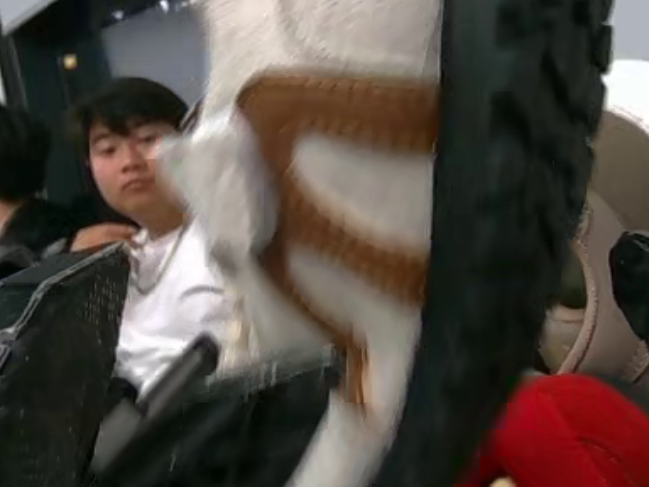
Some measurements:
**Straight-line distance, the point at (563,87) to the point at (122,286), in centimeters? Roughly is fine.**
approx. 7 centimeters

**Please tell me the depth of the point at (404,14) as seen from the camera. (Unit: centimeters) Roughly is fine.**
approx. 9 centimeters

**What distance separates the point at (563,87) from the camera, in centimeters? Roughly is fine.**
approx. 9 centimeters

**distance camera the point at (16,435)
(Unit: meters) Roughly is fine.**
approx. 0.07 meters

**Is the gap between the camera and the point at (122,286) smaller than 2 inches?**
no

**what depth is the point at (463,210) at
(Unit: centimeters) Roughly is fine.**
approx. 9 centimeters

